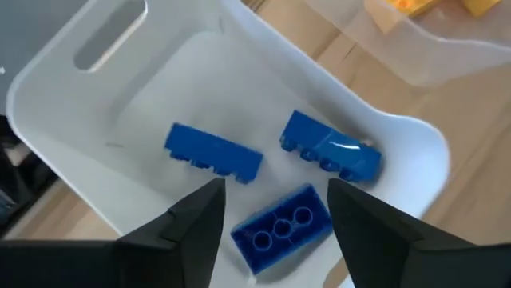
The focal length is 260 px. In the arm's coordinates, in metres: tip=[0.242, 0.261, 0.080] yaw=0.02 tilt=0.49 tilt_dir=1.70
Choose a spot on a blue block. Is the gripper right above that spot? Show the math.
Blue block: at (293, 221)
Going straight down, the gripper lands at: (277, 187)
Error right in the picture: about 0.009 m
Error up in the picture: about -0.021 m
Picture right, in the arm's axes = (cos(yaw), sin(yaw)) = (cos(0.02), sin(0.02)) = (1.000, 0.020)
Picture up, in the arm's axes = (-sin(yaw), cos(yaw)) = (-0.020, 1.000)
Move = error right * picture right + error up * picture up = 0.009 * (1.000, 0.020) + (-0.021) * (-0.020, 1.000) = (0.009, -0.021) m
Target = tip + move = (0.242, 0.261) + (0.009, -0.021) = (0.251, 0.240) m
Distance to move = sqrt(0.009^2 + (-0.021)^2) = 0.023 m
Lined up (within 0.02 m)? 0.023 >= 0.02, so no
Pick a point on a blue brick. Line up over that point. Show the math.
Blue brick: at (346, 157)
Going straight down, the gripper lands at: (277, 187)
Error right in the picture: about 0.043 m
Error up in the picture: about 0.019 m
Picture right, in the arm's axes = (cos(yaw), sin(yaw)) = (cos(0.02), sin(0.02)) = (1.000, 0.020)
Picture up, in the arm's axes = (-sin(yaw), cos(yaw)) = (-0.020, 1.000)
Move = error right * picture right + error up * picture up = 0.043 * (1.000, 0.020) + 0.019 * (-0.020, 1.000) = (0.043, 0.020) m
Target = tip + move = (0.242, 0.261) + (0.043, 0.020) = (0.285, 0.281) m
Distance to move = sqrt(0.043^2 + 0.020^2) = 0.047 m
Lined up before moving (within 0.02 m)? 0.047 >= 0.02, so no
